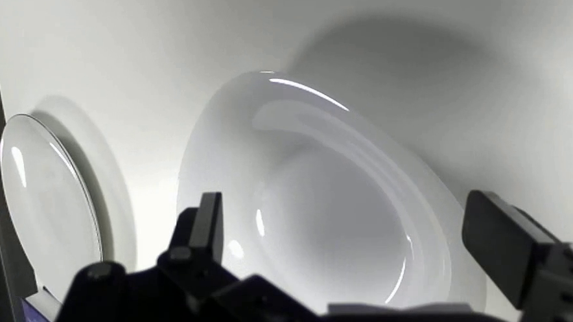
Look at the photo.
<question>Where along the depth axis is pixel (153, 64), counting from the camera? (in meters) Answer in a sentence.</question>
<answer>The camera is 0.381 m from pixel (153, 64).</answer>
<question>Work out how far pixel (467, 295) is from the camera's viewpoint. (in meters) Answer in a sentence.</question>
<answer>I'd say 0.260 m.</answer>
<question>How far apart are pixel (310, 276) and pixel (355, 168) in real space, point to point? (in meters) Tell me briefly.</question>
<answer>Roughly 0.091 m in a straight line.</answer>
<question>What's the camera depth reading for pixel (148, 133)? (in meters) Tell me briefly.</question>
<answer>Maybe 0.408 m.</answer>
